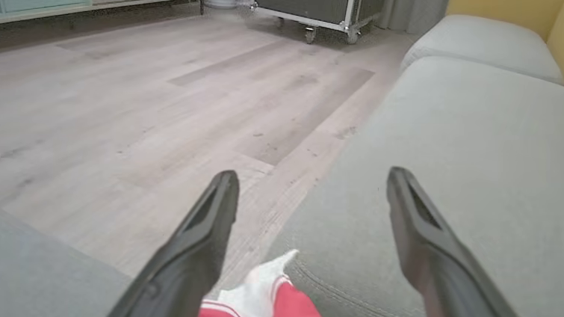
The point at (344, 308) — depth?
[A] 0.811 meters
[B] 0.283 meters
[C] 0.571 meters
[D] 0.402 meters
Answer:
[D]
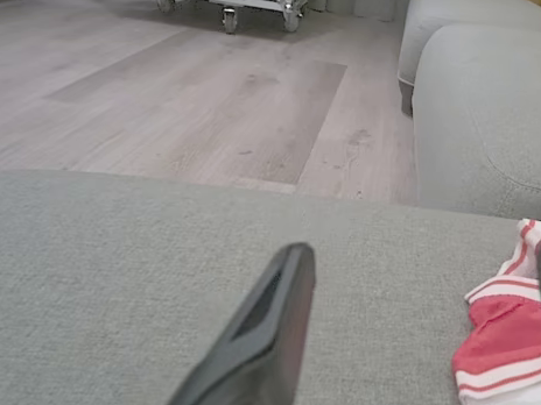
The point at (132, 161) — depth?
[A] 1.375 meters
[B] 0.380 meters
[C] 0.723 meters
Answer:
[A]
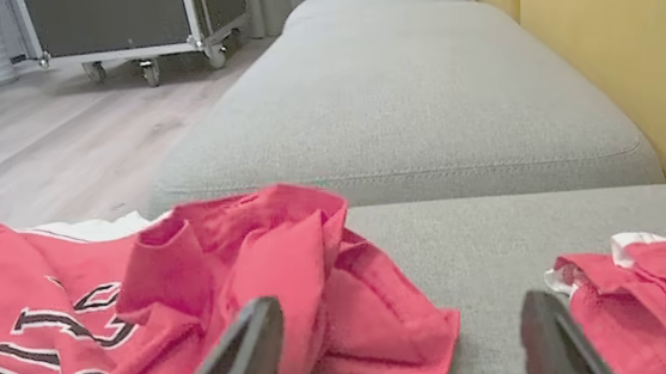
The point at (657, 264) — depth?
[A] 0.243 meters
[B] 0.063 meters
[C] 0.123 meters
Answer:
[A]
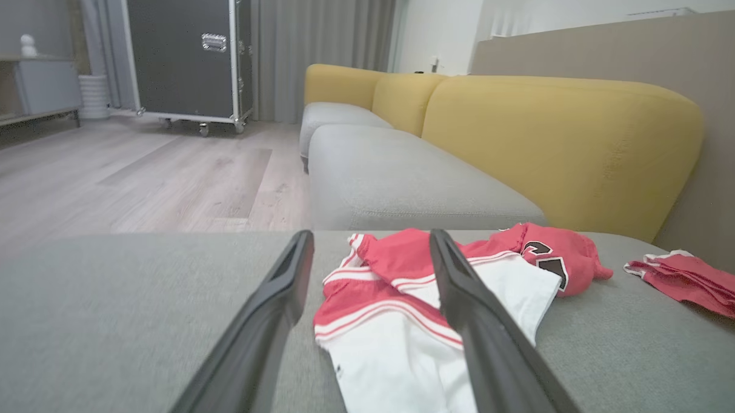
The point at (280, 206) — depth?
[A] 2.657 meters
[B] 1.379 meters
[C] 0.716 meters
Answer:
[B]
